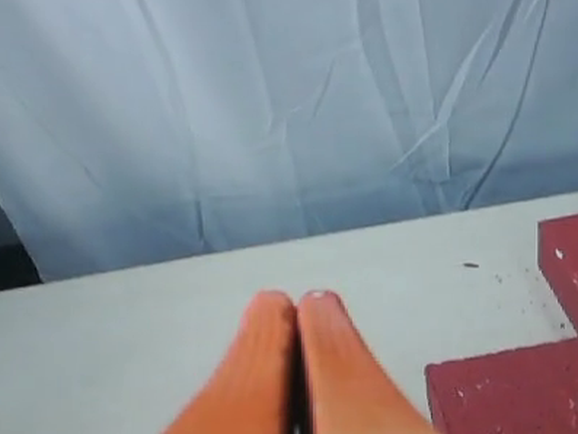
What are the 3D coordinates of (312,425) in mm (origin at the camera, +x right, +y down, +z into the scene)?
(3, 24, 87)

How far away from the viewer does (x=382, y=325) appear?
0.610m

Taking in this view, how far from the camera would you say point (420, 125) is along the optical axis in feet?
2.322

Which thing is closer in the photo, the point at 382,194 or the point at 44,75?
the point at 44,75

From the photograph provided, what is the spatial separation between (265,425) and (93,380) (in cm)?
57.2

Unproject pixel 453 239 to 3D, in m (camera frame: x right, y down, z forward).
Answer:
(0.154, 0.021, 0.677)

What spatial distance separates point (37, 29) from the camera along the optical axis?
620 mm

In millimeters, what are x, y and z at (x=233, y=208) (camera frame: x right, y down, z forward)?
(-58, -8, 748)

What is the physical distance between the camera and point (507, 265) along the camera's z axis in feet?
2.107

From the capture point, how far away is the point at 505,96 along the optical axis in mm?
695

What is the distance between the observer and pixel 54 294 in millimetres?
707

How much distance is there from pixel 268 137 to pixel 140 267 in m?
0.181

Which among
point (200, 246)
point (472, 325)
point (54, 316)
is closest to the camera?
point (472, 325)

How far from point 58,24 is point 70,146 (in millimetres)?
127

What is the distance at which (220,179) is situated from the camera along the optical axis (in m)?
0.727

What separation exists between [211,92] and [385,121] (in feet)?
0.567

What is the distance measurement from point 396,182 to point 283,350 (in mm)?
661

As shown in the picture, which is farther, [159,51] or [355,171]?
[355,171]

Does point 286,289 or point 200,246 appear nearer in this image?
point 286,289

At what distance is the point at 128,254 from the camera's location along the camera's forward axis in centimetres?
77.6

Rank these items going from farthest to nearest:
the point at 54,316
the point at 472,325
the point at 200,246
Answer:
1. the point at 200,246
2. the point at 54,316
3. the point at 472,325

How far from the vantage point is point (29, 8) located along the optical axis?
607 mm

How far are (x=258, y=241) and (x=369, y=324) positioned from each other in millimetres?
200
